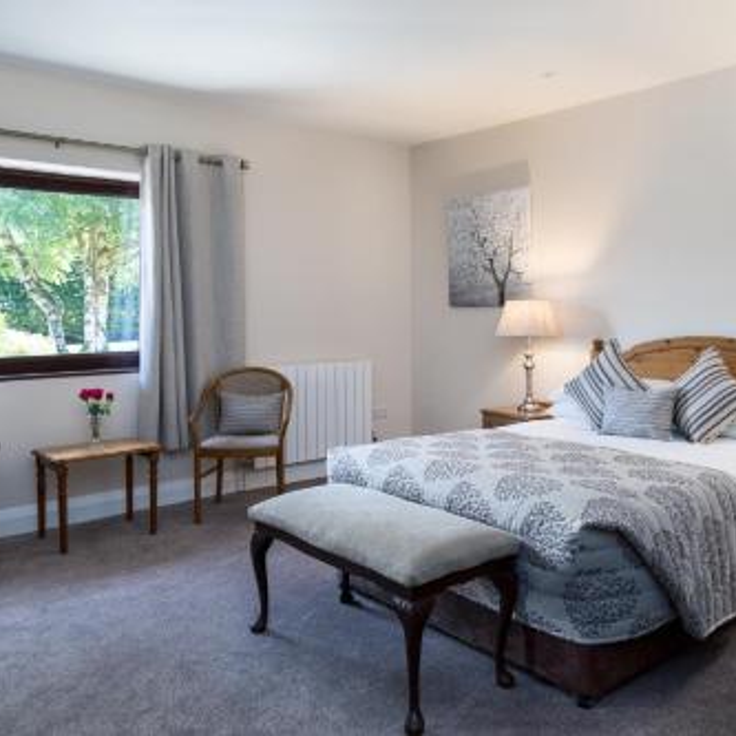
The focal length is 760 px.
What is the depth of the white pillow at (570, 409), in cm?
436.3
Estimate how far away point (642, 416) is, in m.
3.82
